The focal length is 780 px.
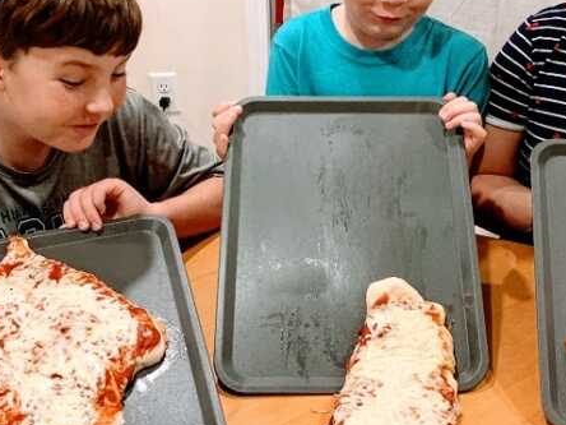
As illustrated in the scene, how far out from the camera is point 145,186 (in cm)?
141

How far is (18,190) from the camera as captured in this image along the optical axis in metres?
1.23

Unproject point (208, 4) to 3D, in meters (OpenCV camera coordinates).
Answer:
(-0.25, -0.69, 2.54)

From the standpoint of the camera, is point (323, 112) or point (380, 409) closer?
point (380, 409)

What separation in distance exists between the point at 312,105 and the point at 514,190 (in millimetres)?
417

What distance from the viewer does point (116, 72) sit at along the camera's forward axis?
112 cm

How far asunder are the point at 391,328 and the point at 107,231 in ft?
1.44

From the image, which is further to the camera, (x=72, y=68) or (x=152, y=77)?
(x=152, y=77)

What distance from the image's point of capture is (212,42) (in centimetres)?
260

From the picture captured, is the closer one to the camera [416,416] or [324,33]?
[416,416]

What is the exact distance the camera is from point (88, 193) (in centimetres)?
117

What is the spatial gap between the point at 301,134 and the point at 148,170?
0.33 metres

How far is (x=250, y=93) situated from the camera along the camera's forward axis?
8.84 feet

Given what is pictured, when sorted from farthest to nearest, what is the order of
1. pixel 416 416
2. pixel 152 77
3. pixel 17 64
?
pixel 152 77 → pixel 17 64 → pixel 416 416

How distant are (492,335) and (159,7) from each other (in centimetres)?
183

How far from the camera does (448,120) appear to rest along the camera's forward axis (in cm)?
115

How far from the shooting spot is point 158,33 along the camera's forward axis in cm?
260

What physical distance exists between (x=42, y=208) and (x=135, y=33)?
34 cm

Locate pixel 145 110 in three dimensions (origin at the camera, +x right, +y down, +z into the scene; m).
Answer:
(-0.24, -0.18, 1.37)

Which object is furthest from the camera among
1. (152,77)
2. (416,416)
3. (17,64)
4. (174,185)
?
(152,77)

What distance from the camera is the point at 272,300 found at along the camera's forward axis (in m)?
1.07

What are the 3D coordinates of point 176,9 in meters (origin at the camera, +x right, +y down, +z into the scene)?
(-0.35, -0.67, 2.55)

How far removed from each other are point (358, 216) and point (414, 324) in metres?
0.20
